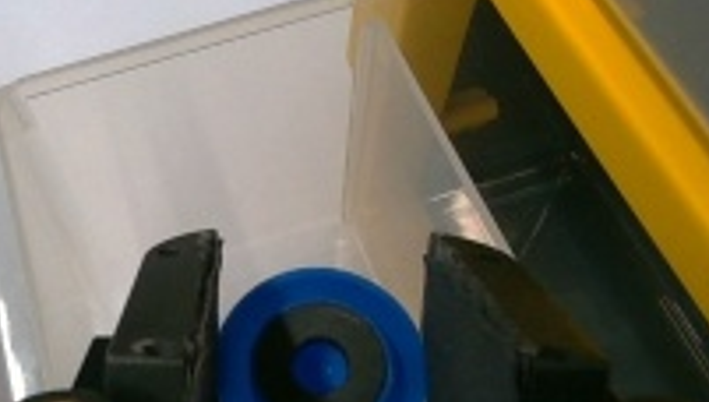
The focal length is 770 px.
the blue wheel at 319,372 depth (m): 0.085
deeper of the spot at pixel 633,333 and the spot at pixel 149,5: spot at pixel 149,5
distance the spot at pixel 287,128 to the blue wheel at 319,372 (m): 0.090
which nearer the spot at pixel 202,79 or the spot at pixel 287,128: spot at pixel 202,79
